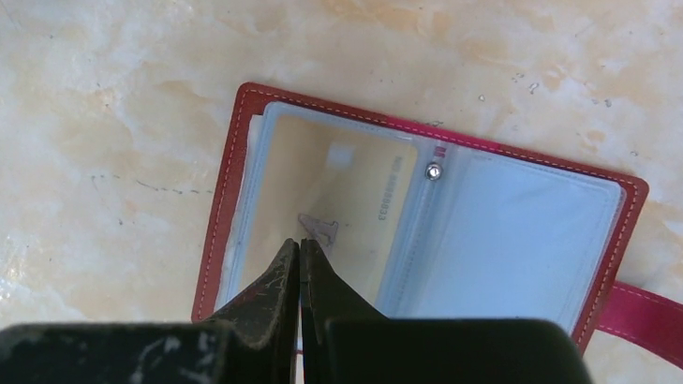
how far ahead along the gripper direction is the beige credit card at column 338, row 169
To be level with the beige credit card at column 338, row 169, the gripper must still advance 2.8cm.
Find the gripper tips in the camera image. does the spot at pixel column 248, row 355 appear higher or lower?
The spot at pixel column 248, row 355 is lower in the camera image.
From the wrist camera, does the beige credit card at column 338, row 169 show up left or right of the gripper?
To center on the beige credit card at column 338, row 169, the arm must translate right.
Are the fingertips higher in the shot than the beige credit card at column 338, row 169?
No.
